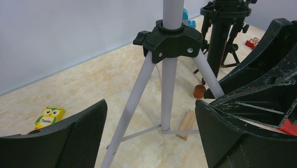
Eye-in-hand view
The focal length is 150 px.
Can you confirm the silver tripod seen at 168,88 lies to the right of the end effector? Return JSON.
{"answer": true}
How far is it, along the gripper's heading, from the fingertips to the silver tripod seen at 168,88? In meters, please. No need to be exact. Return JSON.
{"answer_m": 0.05}
